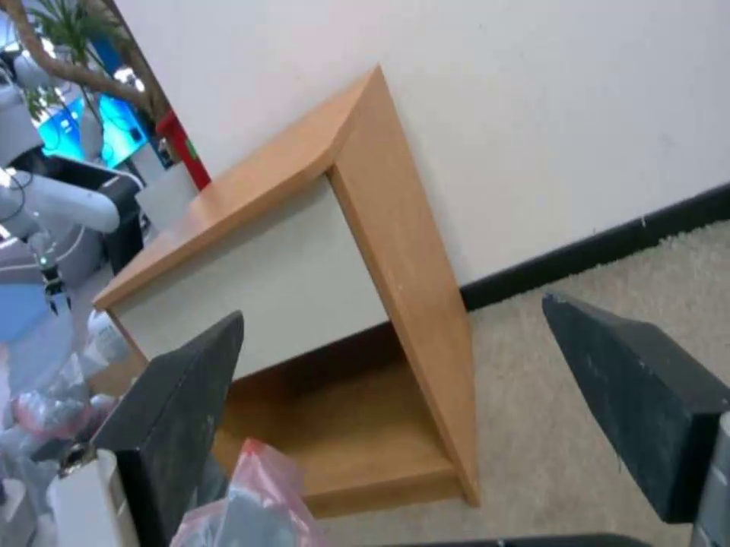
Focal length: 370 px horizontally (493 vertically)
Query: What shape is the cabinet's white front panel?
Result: Flat and rectangular
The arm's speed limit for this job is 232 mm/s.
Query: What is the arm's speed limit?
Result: 232 mm/s
Query: Which is the closer of the two, the spot seen at (265, 265) or the spot at (560, 473)?
Result: spot seen at (265, 265)
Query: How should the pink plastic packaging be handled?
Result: Grip it gently, since thin plastic can tear or slip.
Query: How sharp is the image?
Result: It is somewhat soft, with little fine detail.
